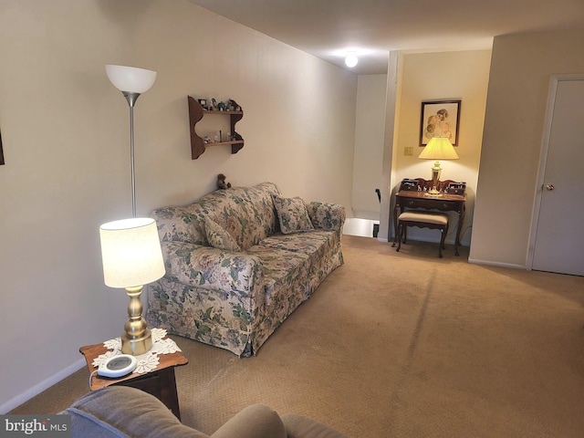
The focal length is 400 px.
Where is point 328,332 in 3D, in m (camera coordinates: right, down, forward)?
(0.27, 0.84, 2.98)

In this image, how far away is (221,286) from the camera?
8.30 ft

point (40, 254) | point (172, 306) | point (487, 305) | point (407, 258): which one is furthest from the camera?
point (407, 258)

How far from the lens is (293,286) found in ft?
10.4

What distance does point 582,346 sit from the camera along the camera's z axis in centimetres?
283

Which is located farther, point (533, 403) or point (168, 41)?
point (168, 41)

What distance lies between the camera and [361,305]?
11.3ft

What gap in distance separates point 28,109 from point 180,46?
4.26 ft

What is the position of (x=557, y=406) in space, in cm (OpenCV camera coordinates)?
(146, 103, 221)

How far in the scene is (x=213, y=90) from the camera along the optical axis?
344cm

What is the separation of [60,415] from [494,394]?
2.29 metres

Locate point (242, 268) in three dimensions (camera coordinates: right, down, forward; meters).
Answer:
(-0.30, 0.30, 2.46)

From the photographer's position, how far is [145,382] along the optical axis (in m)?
1.77

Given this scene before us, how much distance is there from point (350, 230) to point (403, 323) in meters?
3.38

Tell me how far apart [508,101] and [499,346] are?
8.38 feet

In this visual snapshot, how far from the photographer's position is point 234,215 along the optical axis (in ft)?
11.2

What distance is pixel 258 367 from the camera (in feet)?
8.32

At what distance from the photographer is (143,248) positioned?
1833mm

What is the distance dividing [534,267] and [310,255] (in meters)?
2.60

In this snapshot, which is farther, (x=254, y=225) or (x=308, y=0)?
(x=254, y=225)

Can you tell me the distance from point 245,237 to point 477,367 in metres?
2.01

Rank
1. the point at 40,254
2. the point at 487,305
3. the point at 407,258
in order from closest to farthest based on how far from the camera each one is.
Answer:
the point at 40,254
the point at 487,305
the point at 407,258

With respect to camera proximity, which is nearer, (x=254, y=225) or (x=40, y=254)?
(x=40, y=254)
